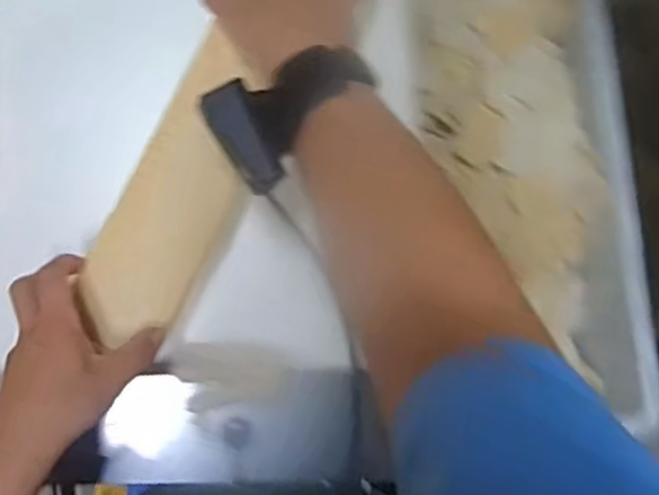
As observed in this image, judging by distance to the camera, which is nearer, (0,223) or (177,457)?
(177,457)

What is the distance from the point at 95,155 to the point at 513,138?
567mm

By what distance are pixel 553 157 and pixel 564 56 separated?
12.8 centimetres

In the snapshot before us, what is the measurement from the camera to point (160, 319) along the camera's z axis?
520 millimetres

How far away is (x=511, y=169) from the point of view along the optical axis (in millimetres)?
1015

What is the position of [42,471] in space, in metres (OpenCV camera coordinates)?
(-0.171, 0.131, 0.421)

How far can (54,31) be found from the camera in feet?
2.04

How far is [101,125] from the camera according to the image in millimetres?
692

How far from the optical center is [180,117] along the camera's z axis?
0.51m

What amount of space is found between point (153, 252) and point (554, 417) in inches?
12.34

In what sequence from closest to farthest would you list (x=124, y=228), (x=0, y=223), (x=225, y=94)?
1. (x=225, y=94)
2. (x=124, y=228)
3. (x=0, y=223)

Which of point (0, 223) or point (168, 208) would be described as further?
point (0, 223)

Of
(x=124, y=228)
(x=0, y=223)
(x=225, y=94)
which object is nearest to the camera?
(x=225, y=94)

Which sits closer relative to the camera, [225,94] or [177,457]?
[225,94]

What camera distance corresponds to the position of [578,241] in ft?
3.29

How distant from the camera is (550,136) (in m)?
0.99

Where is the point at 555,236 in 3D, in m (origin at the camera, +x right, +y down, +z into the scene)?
(0.278, -0.023, 1.015)

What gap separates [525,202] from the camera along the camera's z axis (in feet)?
3.35

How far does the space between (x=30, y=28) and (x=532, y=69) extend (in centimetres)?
65.1

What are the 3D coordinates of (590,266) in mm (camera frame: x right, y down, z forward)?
(312, 14, 999)

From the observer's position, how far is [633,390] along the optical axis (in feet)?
3.18

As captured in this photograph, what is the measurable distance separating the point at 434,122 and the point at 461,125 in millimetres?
60

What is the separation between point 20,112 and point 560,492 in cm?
57.8
